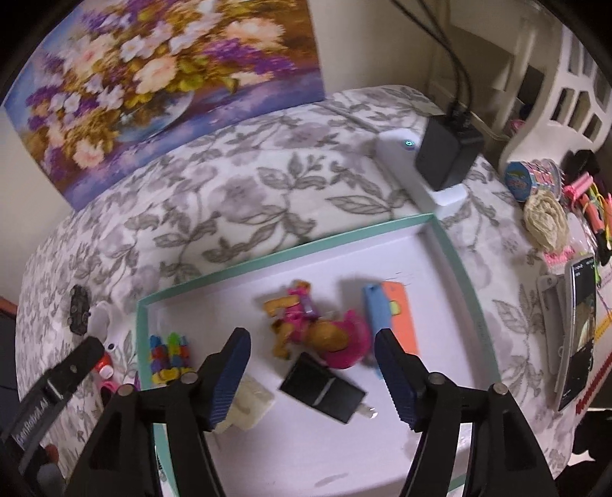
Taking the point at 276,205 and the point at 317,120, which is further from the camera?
the point at 317,120

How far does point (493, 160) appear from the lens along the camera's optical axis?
0.843 feet

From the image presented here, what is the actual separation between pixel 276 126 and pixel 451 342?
13.56 inches

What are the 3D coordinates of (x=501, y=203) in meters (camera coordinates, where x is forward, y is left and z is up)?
(0.210, -0.236, 0.081)

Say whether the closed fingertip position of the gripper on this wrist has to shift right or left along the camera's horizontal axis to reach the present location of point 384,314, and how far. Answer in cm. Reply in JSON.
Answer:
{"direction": "right", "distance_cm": 4.9}

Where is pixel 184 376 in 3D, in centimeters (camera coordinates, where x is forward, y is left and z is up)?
(7.1, 4.6, -3.9)

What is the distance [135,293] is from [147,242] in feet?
0.220

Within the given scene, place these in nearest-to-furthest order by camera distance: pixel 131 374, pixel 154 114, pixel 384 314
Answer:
pixel 384 314 → pixel 131 374 → pixel 154 114

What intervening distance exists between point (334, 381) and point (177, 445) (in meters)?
0.107

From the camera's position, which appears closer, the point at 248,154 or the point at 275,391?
the point at 275,391

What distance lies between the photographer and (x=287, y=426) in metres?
0.157

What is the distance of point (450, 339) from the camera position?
0.546ft

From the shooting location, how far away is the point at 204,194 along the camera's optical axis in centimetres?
26.0

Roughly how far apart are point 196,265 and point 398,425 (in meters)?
0.241

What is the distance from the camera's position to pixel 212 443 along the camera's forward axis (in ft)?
0.505

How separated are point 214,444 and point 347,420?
0.129 meters

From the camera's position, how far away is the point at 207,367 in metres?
0.078

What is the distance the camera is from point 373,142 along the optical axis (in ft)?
0.843

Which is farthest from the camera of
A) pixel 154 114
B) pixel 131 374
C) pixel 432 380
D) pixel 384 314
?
pixel 154 114

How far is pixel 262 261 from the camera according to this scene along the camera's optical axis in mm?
188

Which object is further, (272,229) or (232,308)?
(272,229)

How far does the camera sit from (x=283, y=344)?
0.503ft

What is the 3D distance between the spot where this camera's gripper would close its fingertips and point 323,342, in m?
0.012

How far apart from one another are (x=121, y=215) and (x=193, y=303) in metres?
0.236

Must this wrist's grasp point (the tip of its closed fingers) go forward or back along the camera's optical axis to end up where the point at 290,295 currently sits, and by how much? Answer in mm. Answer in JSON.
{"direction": "forward", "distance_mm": 47}

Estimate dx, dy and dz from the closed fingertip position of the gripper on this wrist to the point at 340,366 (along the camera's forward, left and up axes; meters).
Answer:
(0.010, -0.018, -0.025)

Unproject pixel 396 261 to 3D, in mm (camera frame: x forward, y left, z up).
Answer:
(198, -76, 7)
